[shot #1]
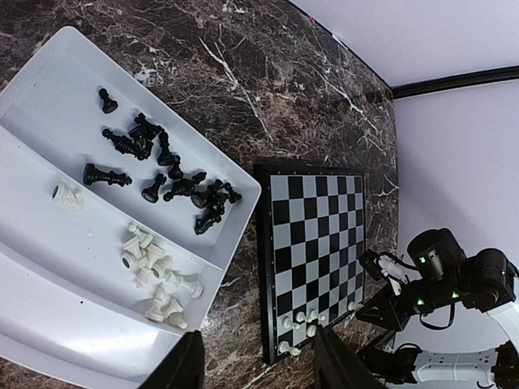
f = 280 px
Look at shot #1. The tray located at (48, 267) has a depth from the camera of 0.193 metres.
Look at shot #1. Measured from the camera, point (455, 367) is 0.377 metres away.
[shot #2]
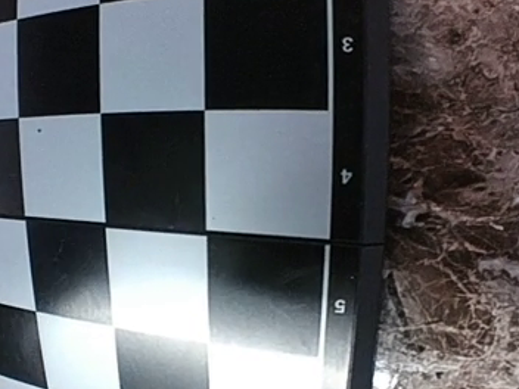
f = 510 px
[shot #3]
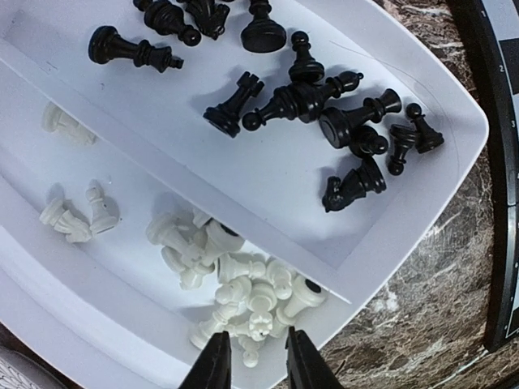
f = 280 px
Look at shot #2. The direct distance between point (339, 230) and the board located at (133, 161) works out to 0.059 metres.
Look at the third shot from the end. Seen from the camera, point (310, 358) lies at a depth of 0.432 metres.
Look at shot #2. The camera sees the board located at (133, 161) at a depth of 0.136 metres.
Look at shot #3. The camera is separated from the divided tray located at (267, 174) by 0.131 metres.
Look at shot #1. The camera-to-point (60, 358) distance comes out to 0.187 metres.
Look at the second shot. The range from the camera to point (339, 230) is 0.123 metres.
